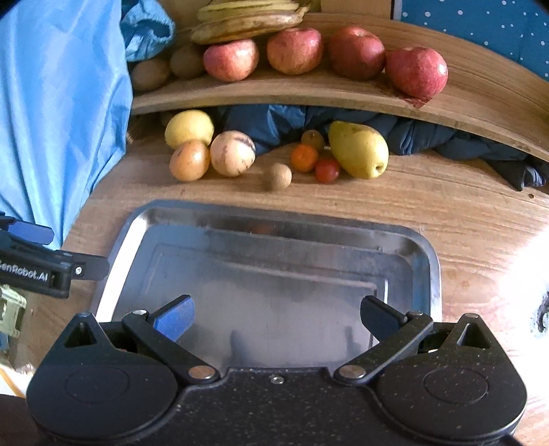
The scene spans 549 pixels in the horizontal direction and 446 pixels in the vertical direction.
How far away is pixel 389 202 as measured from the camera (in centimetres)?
23.7

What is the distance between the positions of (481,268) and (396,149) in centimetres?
16.4

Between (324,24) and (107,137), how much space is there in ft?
1.07

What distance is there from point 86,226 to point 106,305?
0.14 meters

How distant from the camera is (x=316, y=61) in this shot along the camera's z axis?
240 millimetres

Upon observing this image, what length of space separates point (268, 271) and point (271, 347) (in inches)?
2.53

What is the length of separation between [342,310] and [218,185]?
0.602ft

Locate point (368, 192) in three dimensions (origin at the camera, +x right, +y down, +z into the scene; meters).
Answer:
(0.092, -0.044, 0.246)

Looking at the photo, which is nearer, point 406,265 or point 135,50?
point 406,265

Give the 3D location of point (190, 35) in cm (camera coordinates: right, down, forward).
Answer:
(-12.4, -28.3, 26.2)

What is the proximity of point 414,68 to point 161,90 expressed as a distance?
1.049ft

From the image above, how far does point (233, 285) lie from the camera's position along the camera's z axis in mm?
212

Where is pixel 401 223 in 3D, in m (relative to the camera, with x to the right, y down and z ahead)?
(0.118, -0.012, 0.224)

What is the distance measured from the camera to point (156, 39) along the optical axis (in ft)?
0.78

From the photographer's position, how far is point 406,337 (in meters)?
0.07

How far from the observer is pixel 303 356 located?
0.579 feet

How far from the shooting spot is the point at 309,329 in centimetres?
18.7

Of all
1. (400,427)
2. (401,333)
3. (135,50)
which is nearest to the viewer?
(400,427)

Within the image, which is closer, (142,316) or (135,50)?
(142,316)

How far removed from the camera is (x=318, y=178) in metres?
0.25

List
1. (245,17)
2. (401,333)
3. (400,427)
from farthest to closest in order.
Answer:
(245,17) > (401,333) > (400,427)

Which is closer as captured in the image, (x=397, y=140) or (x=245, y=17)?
(x=245, y=17)

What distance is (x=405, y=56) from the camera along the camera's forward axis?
18.7 cm
